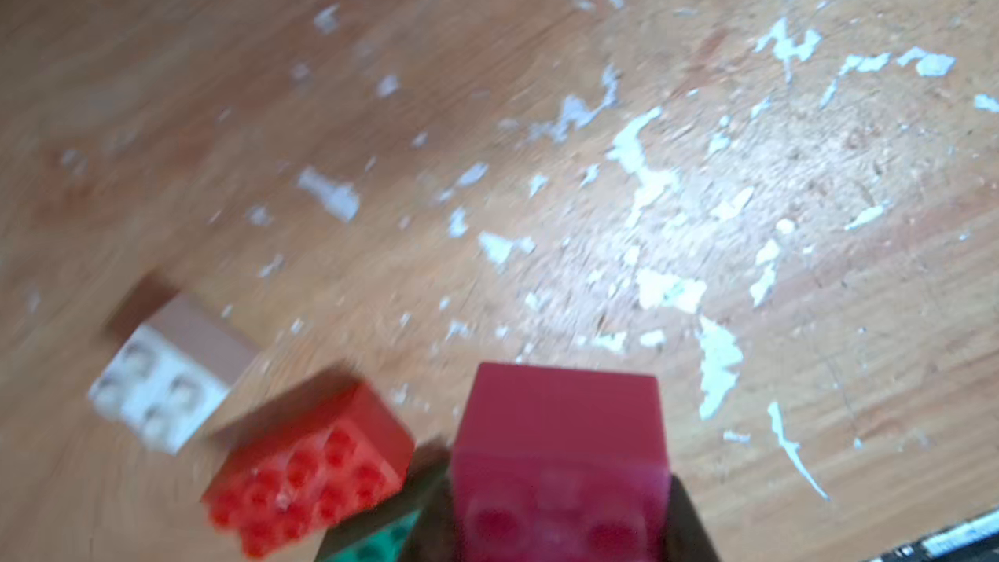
1. If the image were rotated 180 degrees, which side of the red brick at (310, 472) would the pink brick at (559, 484) be on, right or left? Format: JSON
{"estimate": "left"}
2. A crop window is centered on the pink brick at (559, 484). To re-center it on the red brick at (310, 472), which way should it slide, right or left? Format: JSON
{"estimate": "left"}
3. Subtracting the camera distance of the red brick at (310, 472) from that of the pink brick at (559, 484), is the result negative or positive? Format: JSON
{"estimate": "negative"}
4. Stretching a string straight from the camera to each, which of the pink brick at (559, 484) or the white brick at (160, 383) needs less string? Format: JSON
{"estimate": "the pink brick"}
5. Plotting raw top-origin pixel (x, y) centers on a standard y-up chart, which point sits nearer the chart's top, the red brick at (310, 472) or the white brick at (160, 383)? Format: JSON
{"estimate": "the red brick"}
